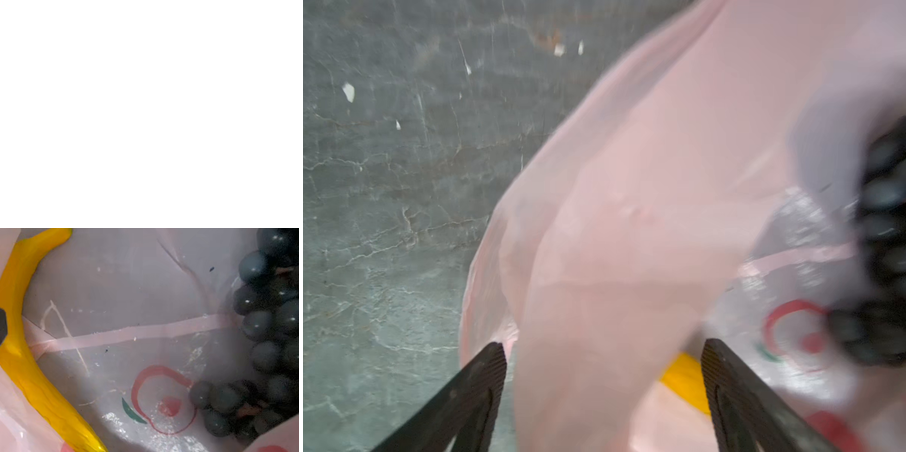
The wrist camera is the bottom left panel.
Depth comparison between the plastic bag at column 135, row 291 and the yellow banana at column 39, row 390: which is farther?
plastic bag

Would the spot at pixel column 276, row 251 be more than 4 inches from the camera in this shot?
Yes.

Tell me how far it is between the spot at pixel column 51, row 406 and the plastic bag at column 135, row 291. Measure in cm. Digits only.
10.6

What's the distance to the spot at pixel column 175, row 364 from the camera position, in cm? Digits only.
21.4

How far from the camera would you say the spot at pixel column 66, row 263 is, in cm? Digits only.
23.8

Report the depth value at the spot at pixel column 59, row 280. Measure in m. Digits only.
0.235

